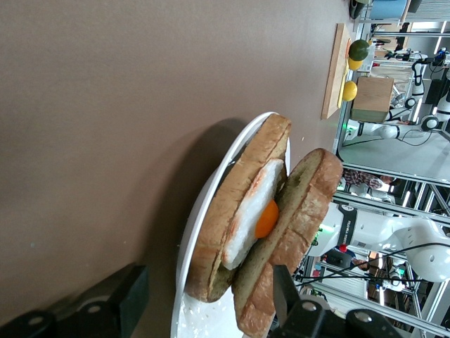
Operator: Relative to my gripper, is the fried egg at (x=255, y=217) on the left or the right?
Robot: Right
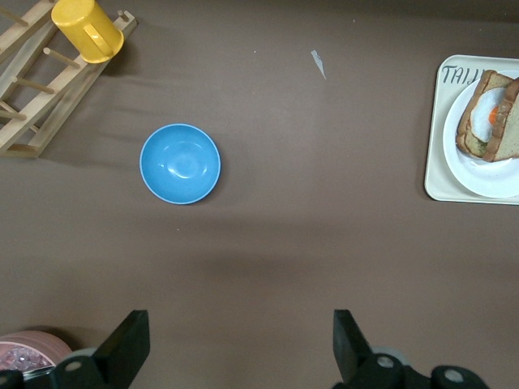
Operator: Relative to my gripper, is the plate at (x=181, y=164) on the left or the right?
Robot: Left
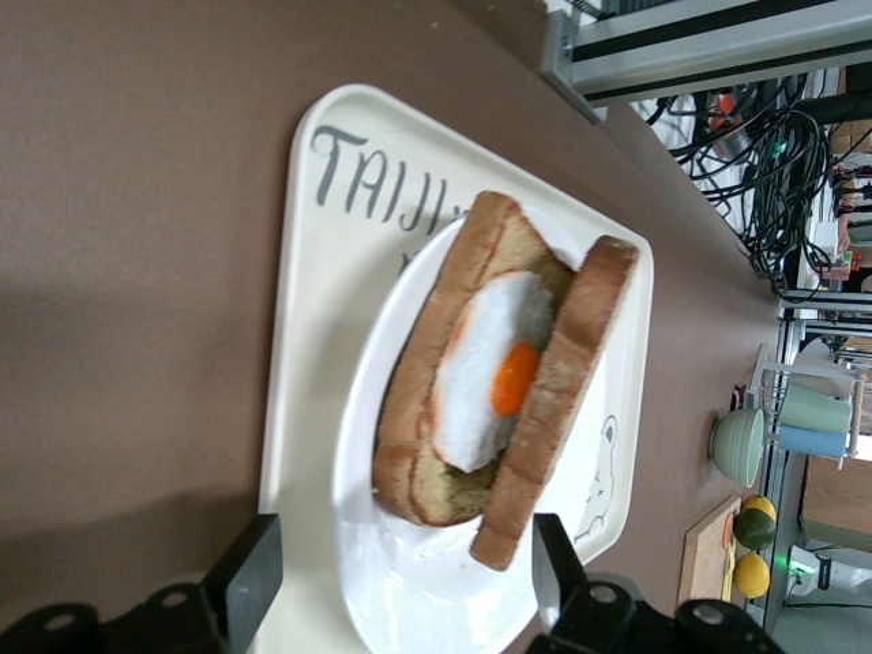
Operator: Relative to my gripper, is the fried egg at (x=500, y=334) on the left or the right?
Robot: Right
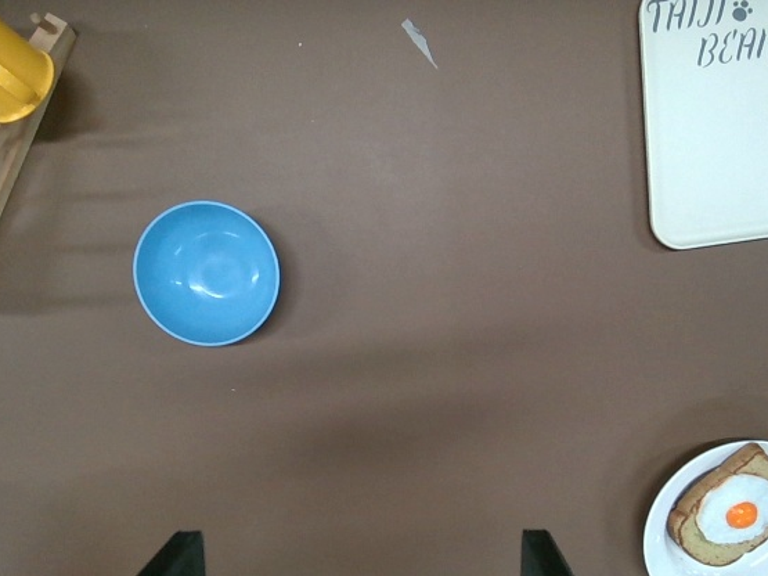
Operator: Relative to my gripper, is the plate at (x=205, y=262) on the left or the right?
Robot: Left
